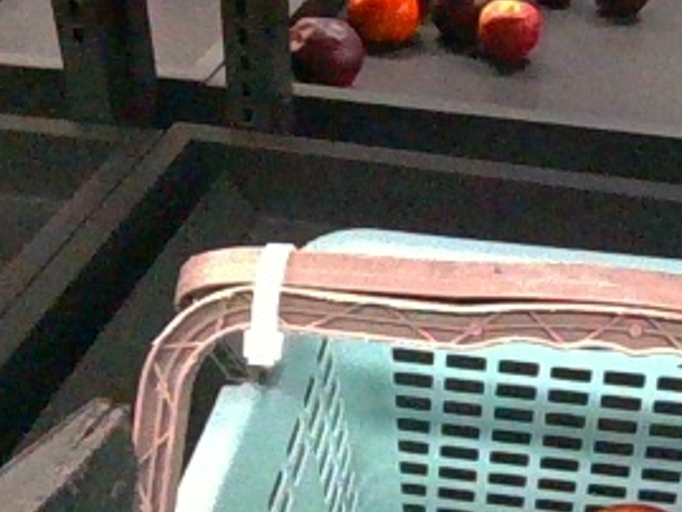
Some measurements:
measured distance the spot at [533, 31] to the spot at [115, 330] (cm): 66.3
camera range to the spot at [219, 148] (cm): 89.7
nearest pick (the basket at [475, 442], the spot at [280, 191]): basket at [475, 442]
